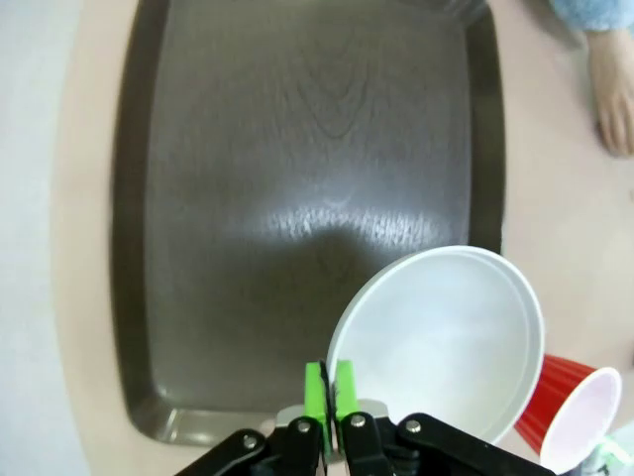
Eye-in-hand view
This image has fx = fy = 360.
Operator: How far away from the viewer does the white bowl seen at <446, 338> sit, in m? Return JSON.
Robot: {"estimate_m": 0.162}
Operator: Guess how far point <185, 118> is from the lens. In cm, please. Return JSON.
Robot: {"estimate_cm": 22.6}
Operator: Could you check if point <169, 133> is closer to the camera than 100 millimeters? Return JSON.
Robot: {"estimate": false}
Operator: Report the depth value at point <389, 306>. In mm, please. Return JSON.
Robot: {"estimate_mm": 153}
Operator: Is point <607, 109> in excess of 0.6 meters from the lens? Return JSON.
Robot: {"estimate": false}
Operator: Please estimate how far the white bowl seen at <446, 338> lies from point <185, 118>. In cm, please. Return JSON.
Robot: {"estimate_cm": 21.2}
